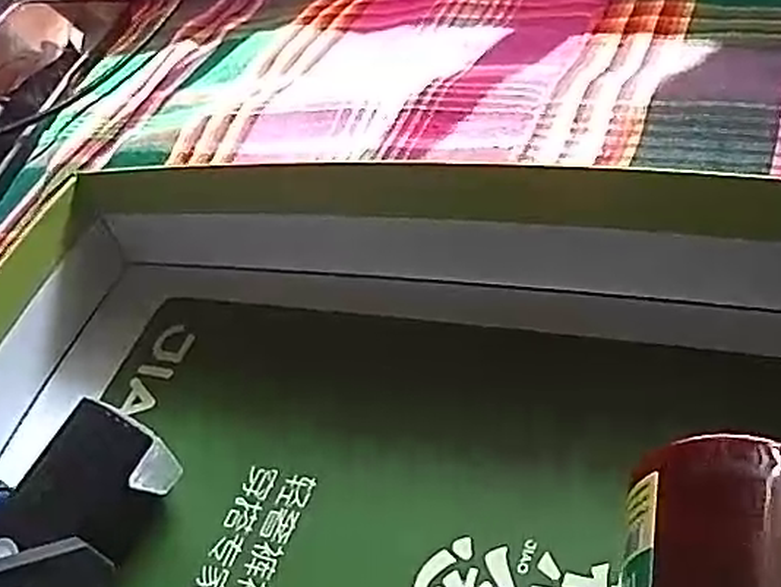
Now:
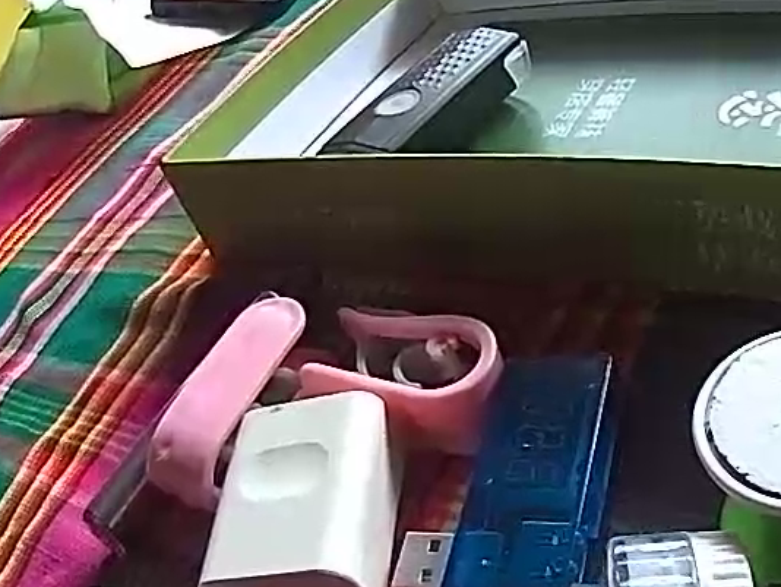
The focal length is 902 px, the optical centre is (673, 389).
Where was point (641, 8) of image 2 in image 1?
[352, 299]
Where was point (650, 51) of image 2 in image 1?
[347, 409]
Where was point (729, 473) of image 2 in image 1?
out of view
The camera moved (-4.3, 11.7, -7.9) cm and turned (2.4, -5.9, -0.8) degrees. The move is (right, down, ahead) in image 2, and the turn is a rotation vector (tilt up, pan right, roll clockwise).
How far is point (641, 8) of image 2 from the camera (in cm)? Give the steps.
Same point in image 1: (352, 299)
Lens distortion: too large to triangulate
Depth by eye: about 28.9 cm
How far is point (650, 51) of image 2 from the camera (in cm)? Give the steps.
Same point in image 1: (347, 409)
Lens distortion: too large to triangulate
Depth by eye: about 26.9 cm
